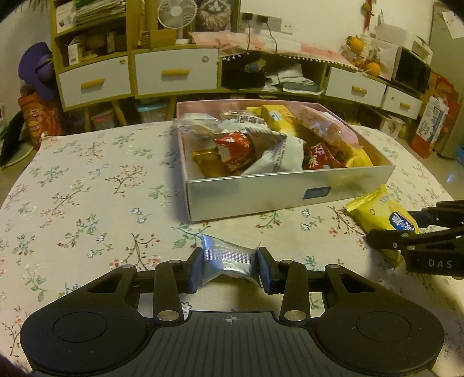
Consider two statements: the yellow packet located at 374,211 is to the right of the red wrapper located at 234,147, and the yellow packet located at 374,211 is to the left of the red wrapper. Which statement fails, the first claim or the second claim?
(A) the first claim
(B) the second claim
(B)
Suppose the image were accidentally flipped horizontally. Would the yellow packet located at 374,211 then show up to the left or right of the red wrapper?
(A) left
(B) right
(A)
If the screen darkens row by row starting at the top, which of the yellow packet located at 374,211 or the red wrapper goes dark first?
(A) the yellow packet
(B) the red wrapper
(B)
